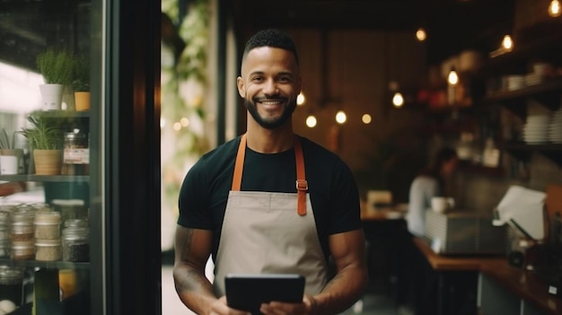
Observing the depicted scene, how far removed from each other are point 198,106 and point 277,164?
408 cm

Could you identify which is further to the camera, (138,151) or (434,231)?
(434,231)

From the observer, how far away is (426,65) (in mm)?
8484

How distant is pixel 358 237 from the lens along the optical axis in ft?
6.06

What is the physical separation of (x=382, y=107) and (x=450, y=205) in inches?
157

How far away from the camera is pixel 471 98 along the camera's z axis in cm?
573

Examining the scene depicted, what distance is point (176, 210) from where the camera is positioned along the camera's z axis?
5750 mm

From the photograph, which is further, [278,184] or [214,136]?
[214,136]

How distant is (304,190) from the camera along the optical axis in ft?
5.97

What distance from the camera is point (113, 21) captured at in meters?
1.52

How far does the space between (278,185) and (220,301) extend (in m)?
0.43

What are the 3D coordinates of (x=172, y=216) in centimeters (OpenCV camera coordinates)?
(-112, 61, 576)

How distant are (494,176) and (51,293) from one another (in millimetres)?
4485

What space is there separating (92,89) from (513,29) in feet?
13.8

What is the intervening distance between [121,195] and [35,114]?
1.92 ft

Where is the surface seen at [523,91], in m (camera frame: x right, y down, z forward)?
(1.68, -0.46, 3.86)

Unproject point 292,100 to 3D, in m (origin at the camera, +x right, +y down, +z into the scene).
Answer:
(0.03, -0.18, 1.73)

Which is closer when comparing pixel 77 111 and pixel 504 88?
pixel 77 111

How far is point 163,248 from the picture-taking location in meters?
5.83

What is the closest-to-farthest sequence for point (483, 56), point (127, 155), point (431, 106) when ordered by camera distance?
point (127, 155) → point (483, 56) → point (431, 106)

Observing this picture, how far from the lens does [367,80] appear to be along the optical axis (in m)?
8.62

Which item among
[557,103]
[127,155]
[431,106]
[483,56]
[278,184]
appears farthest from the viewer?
[431,106]

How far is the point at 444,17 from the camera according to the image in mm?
7082
